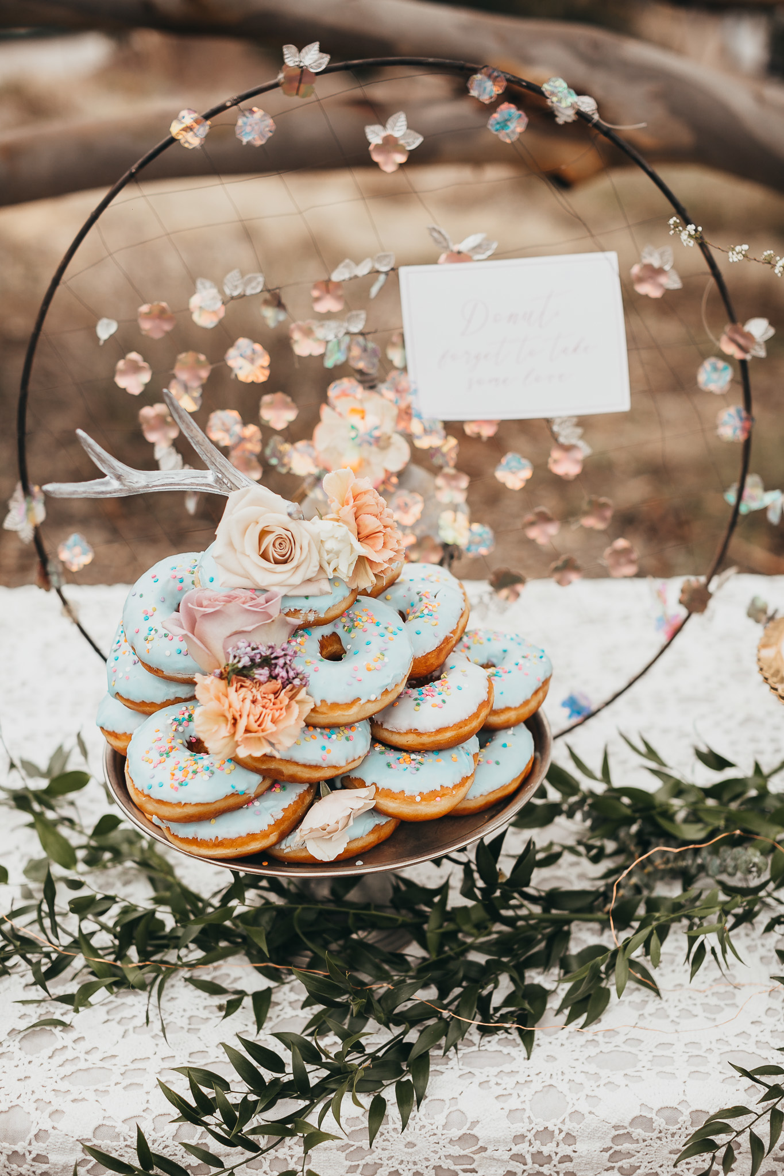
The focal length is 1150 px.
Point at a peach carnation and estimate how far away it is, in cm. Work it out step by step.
Pixel: (248, 715)
Edge pixels: (194, 714), (305, 716)
Size in pixels = √((305 − 194)² + (716 − 714)²) = 111 px
Actual size ≈ 5.8 cm
Depth = focal length × actual size / size in pixels = 1150 × 5.8 / 111 = 60.1 cm
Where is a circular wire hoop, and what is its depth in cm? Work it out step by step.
Pixel: (440, 69)
Edge pixels: (58, 270), (745, 363)
Size in pixels = √((745 − 58)² + (363 − 270)²) = 693 px
Actual size ≈ 45.6 cm
Depth = focal length × actual size / size in pixels = 1150 × 45.6 / 693 = 75.7 cm
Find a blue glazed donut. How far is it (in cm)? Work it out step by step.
Pixel: (243, 823)
Edge pixels: (173, 844), (314, 795)
Size in pixels = √((314 − 173)² + (844 − 795)²) = 149 px
Actual size ≈ 8.3 cm
Depth = focal length × actual size / size in pixels = 1150 × 8.3 / 149 = 64.1 cm
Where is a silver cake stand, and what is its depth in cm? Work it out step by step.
Pixel: (386, 853)
Edge pixels: (142, 831), (530, 796)
Size in pixels = √((530 − 142)² + (831 − 796)²) = 390 px
Actual size ≈ 22.6 cm
Depth = focal length × actual size / size in pixels = 1150 × 22.6 / 390 = 66.6 cm
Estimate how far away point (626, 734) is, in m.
1.01
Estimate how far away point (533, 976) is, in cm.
74.7
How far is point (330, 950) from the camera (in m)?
0.75
